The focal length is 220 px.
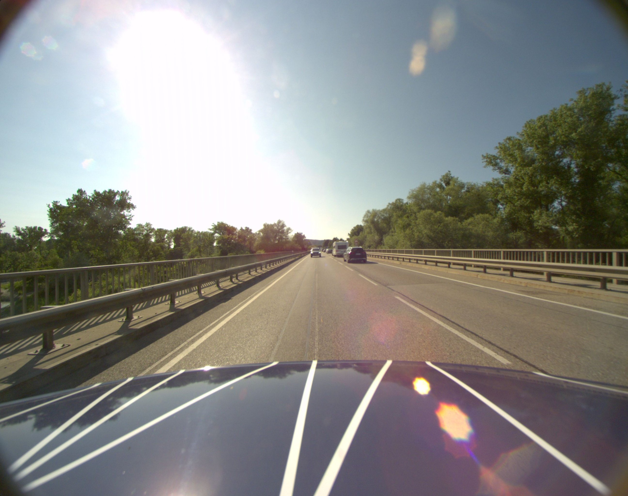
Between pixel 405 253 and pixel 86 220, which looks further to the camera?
pixel 86 220

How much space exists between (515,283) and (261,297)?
9289mm

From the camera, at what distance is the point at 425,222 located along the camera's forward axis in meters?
24.8

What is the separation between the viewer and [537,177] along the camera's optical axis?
4688cm

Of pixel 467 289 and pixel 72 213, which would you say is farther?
pixel 72 213

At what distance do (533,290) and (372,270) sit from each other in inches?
378

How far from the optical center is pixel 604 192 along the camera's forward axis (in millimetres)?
41705

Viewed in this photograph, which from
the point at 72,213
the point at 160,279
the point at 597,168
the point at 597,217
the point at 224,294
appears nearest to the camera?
the point at 160,279

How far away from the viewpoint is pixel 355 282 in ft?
35.1

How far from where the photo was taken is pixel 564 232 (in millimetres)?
37365

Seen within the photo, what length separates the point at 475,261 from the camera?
1194 centimetres

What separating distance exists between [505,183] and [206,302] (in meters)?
59.8

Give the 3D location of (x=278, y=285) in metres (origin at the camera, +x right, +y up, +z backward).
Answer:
(-1.71, -1.63, -10.20)

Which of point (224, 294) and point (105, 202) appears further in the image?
point (105, 202)

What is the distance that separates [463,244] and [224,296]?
22.4 m

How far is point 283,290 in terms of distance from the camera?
894 centimetres

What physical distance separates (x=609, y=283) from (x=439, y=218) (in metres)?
20.0

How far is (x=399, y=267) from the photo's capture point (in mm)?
17075

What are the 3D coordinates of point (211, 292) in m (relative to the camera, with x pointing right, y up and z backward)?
(-3.71, -1.52, -7.90)

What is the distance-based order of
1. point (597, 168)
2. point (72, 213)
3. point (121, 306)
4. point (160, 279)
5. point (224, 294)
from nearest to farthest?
point (121, 306) < point (160, 279) < point (224, 294) < point (597, 168) < point (72, 213)

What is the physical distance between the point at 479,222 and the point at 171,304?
26325 millimetres

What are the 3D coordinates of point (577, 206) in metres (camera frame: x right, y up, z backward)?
(47.16, 7.89, -39.66)

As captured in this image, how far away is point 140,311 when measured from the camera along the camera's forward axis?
432 cm
